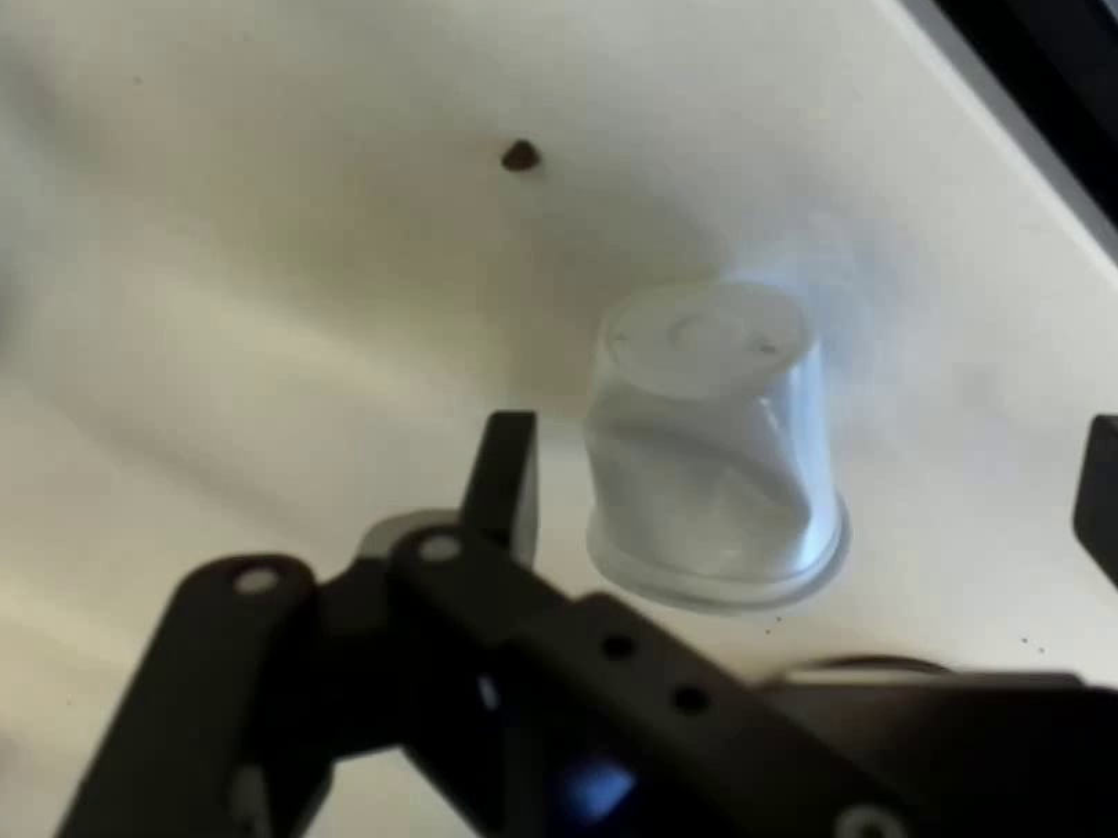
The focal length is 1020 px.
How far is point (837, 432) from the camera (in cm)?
21.2
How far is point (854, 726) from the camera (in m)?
0.089
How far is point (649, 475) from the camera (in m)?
0.174
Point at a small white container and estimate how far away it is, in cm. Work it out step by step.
Location: (716, 522)
Opposite edges: (710, 283), (719, 609)
Size in the image = √((719 − 710)² + (609 − 283)²) = 326 px
Actual size ≈ 5.7 cm
Distance = focal length × actual size / size in the image = 1020 × 5.7 / 326 = 17.8 cm
